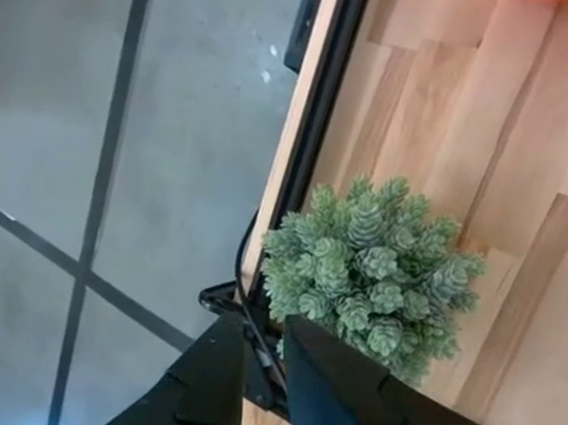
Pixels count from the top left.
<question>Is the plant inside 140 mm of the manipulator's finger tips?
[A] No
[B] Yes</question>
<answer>[A] No</answer>
